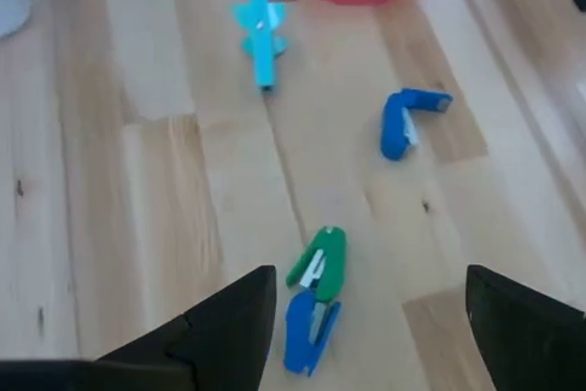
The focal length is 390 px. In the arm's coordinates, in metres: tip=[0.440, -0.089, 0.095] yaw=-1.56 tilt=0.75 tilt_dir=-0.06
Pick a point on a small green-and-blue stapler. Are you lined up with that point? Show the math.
Small green-and-blue stapler: pixel (315, 298)
Going straight down, the gripper lands at: (345, 327)
Error right in the picture ~ -0.017 m
Error up in the picture ~ 0.012 m
Picture right, in the arm's axes = (cos(yaw), sin(yaw)) = (cos(-1.56), sin(-1.56)) = (0.011, -1.000)
Picture up, in the arm's axes = (-sin(yaw), cos(yaw)) = (1.000, 0.011)
Move = error right * picture right + error up * picture up = -0.017 * (0.011, -1.000) + 0.012 * (1.000, 0.011) = (0.012, 0.017) m
Target = tip + move = (0.440, -0.089) + (0.012, 0.017) = (0.452, -0.072) m
Distance to move = sqrt(0.012**2 + 0.017**2) = 0.021 m
Lined up (within 0.02 m)? 0.021 >= 0.02, so no
